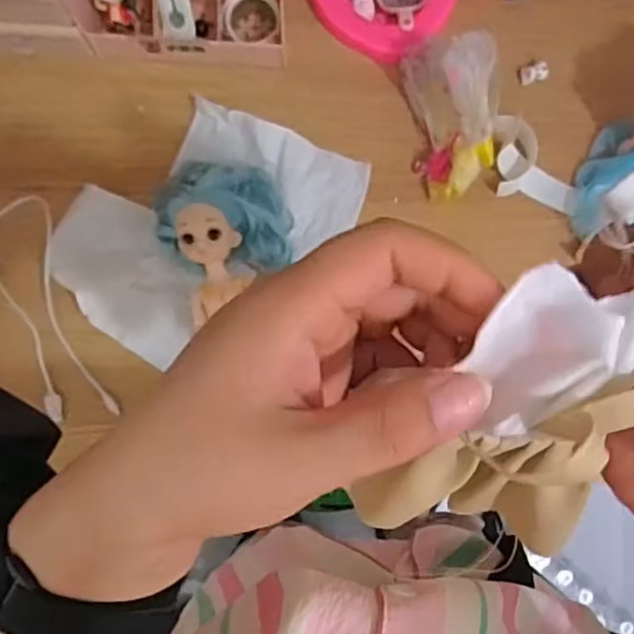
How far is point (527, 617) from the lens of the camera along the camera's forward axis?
0.992 ft

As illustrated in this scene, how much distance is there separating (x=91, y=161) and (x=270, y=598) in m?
0.555

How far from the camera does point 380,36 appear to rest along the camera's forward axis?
0.708 meters

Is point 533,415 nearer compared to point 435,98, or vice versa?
point 533,415

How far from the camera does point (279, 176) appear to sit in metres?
0.690

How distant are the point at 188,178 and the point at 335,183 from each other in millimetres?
143

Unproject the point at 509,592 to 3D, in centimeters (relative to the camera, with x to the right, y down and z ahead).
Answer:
(10.0, 14.4, 30.6)

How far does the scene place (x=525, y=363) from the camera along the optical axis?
0.636 feet

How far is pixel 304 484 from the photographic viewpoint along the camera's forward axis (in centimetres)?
17.8

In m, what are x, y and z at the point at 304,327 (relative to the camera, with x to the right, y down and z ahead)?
(-0.003, 0.005, 0.185)

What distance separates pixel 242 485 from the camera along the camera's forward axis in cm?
18.0

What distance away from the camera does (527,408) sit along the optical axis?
0.195 meters

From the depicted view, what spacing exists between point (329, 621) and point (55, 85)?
62.0cm

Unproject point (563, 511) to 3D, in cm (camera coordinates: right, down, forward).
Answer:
(10.4, 8.1, 25.0)

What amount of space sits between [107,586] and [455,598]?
0.536 ft

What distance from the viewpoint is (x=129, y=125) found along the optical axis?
71.7cm

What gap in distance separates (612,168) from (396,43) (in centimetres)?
25.1

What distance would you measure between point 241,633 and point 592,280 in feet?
0.671

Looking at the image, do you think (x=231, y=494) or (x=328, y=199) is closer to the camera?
(x=231, y=494)

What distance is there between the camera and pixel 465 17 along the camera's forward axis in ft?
2.402
